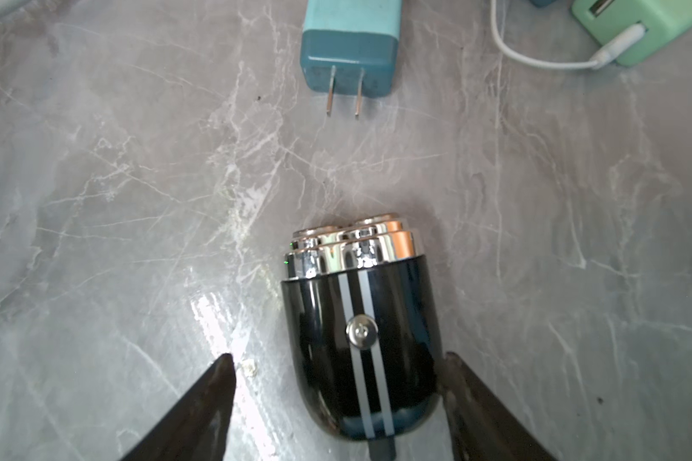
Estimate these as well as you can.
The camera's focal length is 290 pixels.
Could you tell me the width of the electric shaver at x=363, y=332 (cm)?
I'd estimate 5.2 cm.
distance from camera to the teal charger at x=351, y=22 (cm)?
11.9 cm from the camera.
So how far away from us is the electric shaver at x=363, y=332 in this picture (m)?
That's 0.095 m.
